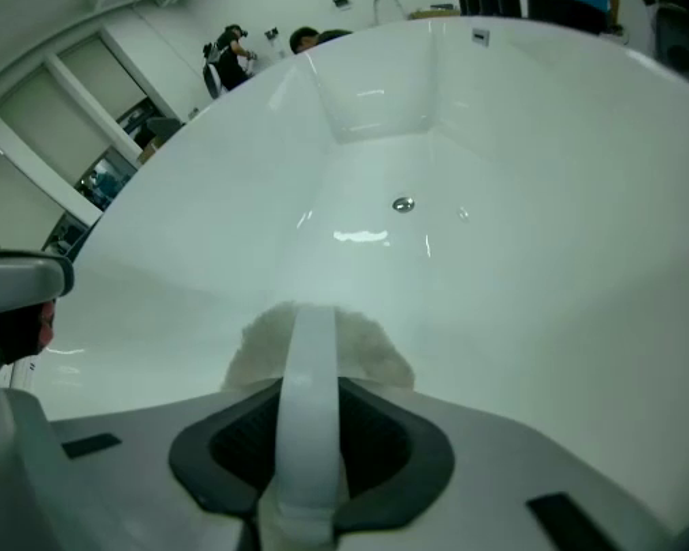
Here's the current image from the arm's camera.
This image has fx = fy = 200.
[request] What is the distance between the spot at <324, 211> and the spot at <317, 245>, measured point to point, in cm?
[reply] 15.1 centimetres.
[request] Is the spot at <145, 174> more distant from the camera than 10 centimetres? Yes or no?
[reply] Yes.
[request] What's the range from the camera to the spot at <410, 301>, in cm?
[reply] 46.2 centimetres.
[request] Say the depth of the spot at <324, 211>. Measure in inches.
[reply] 27.5 inches.
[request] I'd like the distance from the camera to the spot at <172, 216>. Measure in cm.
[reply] 36.0 centimetres.
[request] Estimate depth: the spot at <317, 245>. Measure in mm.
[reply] 626 millimetres.
